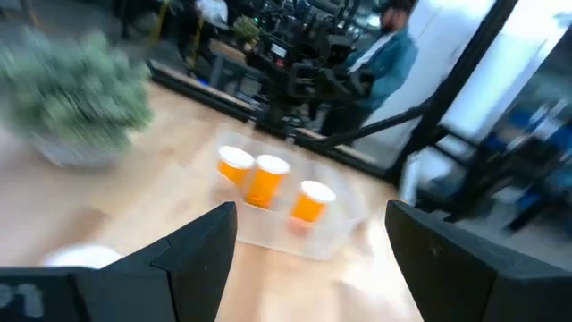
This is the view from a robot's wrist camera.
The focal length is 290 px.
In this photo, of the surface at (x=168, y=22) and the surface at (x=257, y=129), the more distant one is the surface at (x=168, y=22).
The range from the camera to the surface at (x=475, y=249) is 66 millimetres.
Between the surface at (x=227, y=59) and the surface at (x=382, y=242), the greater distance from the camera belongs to the surface at (x=227, y=59).
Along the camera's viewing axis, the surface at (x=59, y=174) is 332 millimetres out.
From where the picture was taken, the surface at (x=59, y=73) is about 289 millimetres away.
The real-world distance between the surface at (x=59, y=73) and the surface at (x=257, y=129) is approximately 502 millimetres.
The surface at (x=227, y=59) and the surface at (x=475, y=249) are 2232 millimetres apart.
